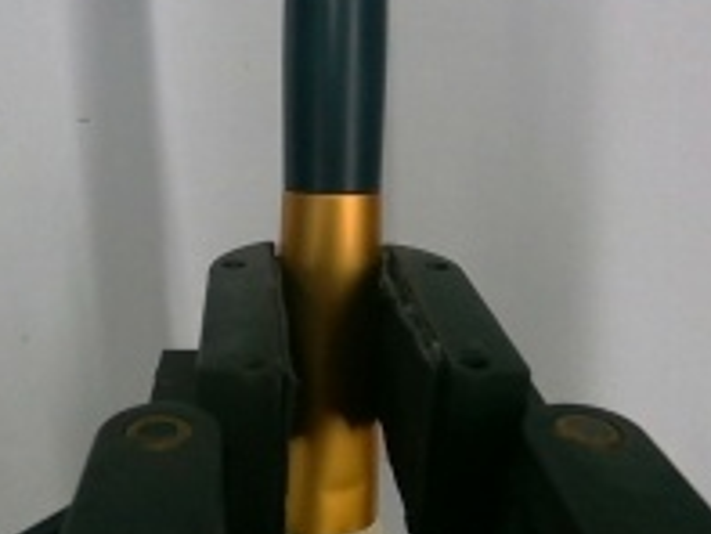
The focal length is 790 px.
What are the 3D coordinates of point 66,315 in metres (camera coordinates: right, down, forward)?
(-0.055, 0.009, 0.144)

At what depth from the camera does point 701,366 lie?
19.1 centimetres

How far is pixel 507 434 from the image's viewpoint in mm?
74

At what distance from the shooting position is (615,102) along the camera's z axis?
175 millimetres

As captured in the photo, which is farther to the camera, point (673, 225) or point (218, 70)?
point (673, 225)

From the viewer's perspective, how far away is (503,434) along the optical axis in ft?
0.243

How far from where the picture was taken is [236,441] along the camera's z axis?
0.070 metres

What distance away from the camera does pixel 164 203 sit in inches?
5.79

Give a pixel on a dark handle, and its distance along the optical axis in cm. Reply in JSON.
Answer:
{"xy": [333, 9], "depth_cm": 7.9}

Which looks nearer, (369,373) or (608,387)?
(369,373)

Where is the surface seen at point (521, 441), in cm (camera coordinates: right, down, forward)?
(1.5, 1.6, 7.3)

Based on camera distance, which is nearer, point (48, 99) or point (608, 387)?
point (48, 99)

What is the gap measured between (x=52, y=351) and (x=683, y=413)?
142mm

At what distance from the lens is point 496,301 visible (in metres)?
0.172

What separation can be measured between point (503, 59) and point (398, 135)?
1.08 inches

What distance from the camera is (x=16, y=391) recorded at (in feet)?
0.468

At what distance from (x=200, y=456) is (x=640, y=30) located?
0.148 metres

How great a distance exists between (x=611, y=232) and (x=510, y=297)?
1.07 inches
